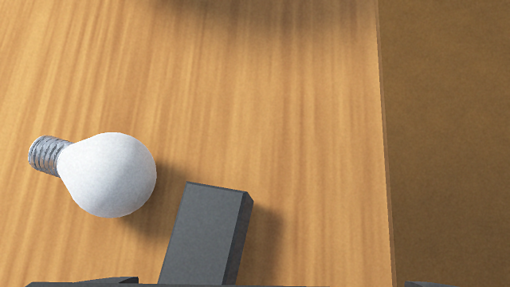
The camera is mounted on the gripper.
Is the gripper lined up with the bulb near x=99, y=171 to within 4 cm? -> Nope
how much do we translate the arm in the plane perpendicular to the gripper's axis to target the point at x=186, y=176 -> 3.9 cm to the left and 3.5 cm up should do it.
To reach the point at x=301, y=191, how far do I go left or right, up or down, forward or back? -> The fingertips need to go 1.4 cm to the right, 3.0 cm up and 2.9 cm forward.
